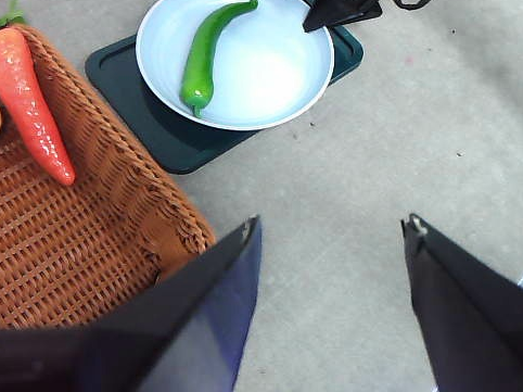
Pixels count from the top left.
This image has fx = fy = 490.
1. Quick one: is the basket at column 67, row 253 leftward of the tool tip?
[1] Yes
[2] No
[1] Yes
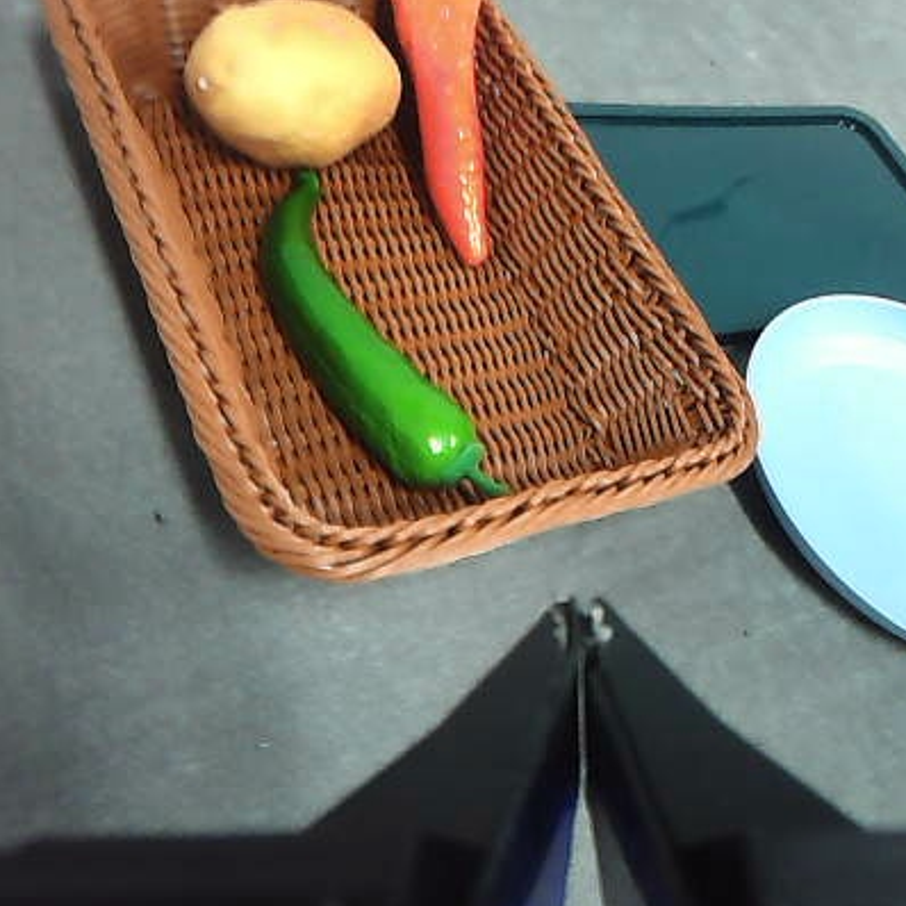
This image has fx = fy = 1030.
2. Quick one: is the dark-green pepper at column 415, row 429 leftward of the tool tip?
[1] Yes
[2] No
[1] Yes
